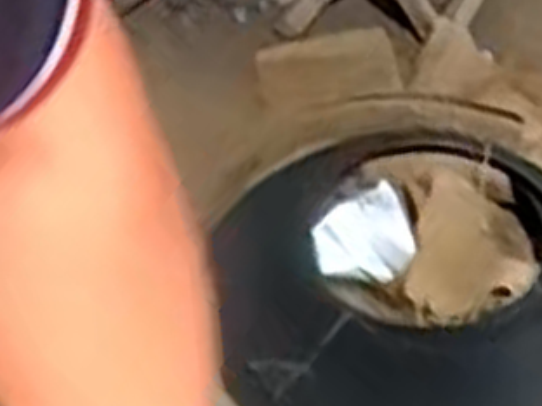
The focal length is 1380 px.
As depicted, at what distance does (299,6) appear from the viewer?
1.818m

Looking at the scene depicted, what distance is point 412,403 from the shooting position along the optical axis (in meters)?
1.315

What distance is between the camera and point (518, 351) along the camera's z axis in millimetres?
1297

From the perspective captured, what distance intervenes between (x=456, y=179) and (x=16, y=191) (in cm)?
103.0

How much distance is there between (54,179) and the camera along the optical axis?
1.453 feet

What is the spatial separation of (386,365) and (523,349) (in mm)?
133

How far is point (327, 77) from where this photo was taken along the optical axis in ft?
5.612

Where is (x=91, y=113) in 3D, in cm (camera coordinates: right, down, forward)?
(-5.7, -2.8, 44.6)

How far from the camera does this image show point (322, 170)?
1547 mm

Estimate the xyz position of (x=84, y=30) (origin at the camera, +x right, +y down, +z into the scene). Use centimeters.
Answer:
(-5.7, -5.3, 43.0)

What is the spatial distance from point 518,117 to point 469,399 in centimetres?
42.5

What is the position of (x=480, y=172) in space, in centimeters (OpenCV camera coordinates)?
(22.2, -3.2, 145.8)

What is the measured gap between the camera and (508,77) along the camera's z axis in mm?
1673

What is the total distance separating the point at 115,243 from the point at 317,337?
0.901m

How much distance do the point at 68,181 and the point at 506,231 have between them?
3.386ft

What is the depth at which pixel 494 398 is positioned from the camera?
1293 mm

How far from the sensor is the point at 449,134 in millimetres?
1539
